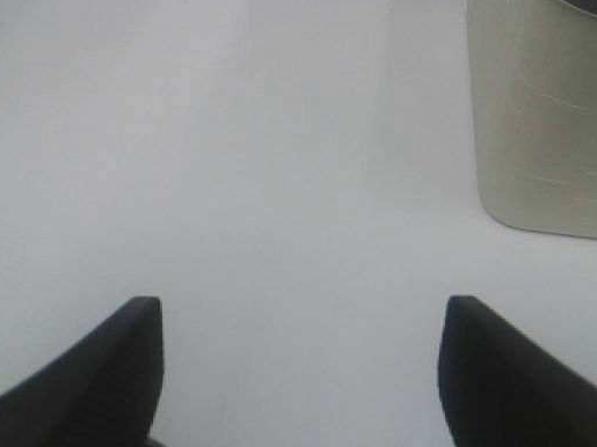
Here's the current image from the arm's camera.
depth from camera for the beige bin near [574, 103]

328 mm or so.

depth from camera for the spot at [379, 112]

504 mm or so.

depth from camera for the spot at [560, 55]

310 mm or so.

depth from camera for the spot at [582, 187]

381 mm or so.

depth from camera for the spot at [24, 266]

415 mm or so.

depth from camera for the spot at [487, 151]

424 mm or so.

